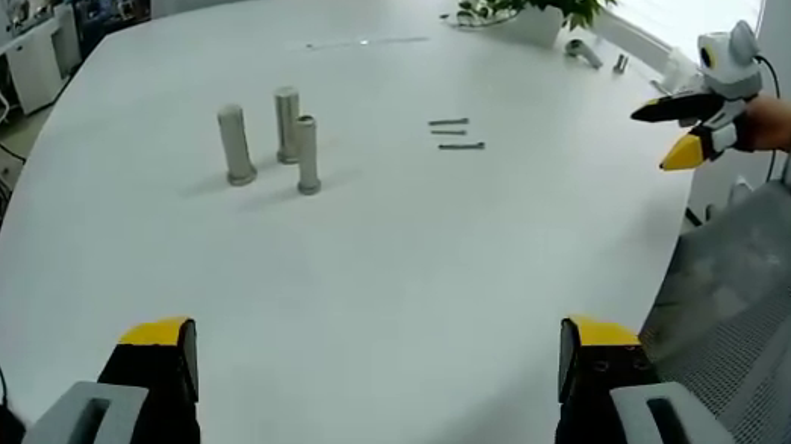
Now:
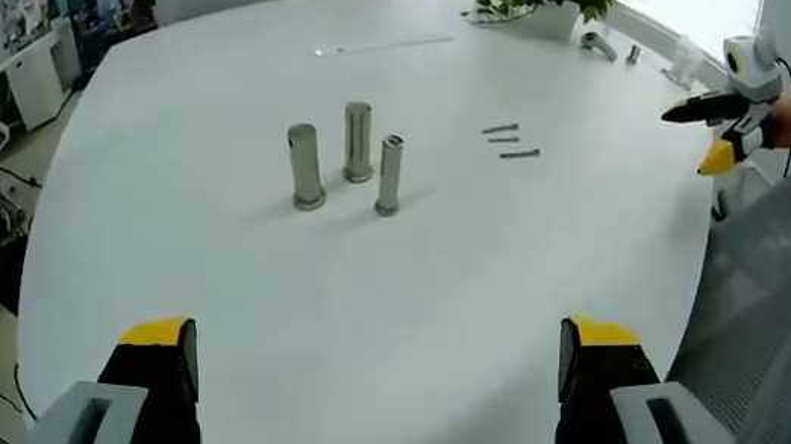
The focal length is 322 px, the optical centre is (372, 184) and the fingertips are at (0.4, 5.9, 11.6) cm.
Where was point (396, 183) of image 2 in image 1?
[314, 162]
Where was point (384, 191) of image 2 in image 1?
[303, 170]
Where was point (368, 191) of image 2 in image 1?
[295, 171]
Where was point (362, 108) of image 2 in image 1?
[290, 93]
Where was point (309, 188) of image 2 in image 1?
[239, 166]
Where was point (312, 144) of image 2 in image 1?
[240, 124]
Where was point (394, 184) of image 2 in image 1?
[313, 163]
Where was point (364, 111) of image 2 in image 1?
[291, 95]
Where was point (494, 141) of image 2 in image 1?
[438, 133]
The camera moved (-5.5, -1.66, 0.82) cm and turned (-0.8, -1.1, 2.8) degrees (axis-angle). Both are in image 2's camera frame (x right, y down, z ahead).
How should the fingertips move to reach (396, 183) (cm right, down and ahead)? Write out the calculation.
Match in image 1: (314, 162)
Lens distortion: small
Corrected for the turn = (314, 162) rotated by (0.8, 1.1, -2.8) degrees = (319, 160)
Parallax in x = 319 - 396 = -77 px
Pixels from centre = 319 - 372 = -53 px
Depth = (focal length * move right - pixels from centre * move ahead) / parallax = (322 * (-5.5) - (-53) * 0.82) / (-77) = (-1771 - (-43.46)) / (-77) = -1727.54 / (-77) = 22.4 cm
Right of the camera = (x - centre x) * depth / focal length = (396 - 372) * 22.4 / 322 = 1.7 cm
Down from the camera = (y - centre y) * depth / focal length = (183 - 184) * 22.4 / 322 = -0.1 cm
From the fingertips = (right, down, depth) - fingertips = (1.7, -0.1, 22.4) - (0.4, 5.9, 11.6) = (1.3, -6.0, 10.8) cm
Between the fingers? no
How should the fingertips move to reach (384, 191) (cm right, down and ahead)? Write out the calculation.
Match in image 1: (303, 170)
Lens distortion: small
Corrected for the turn = (303, 170) rotated by (0.8, 1.1, -2.8) degrees = (309, 169)
Parallax in x = 309 - 384 = -75 px
Pixels from centre = 309 - 372 = -63 px
Depth = (focal length * move right - pixels from centre * move ahead) / parallax = (322 * (-5.5) - (-63) * 0.82) / (-75) = (-1771 - (-51.66)) / (-75) = -1719.34 / (-75) = 22.9 cm
Right of the camera = (x - centre x) * depth / focal length = (384 - 372) * 22.9 / 322 = 0.9 cm
Down from the camera = (y - centre y) * depth / focal length = (191 - 184) * 22.9 / 322 = 0.5 cm
From the fingertips = (right, down, depth) - fingertips = (0.9, 0.5, 22.9) - (0.4, 5.9, 11.6) = (0.5, -5.4, 11.3) cm
Between the fingers? no
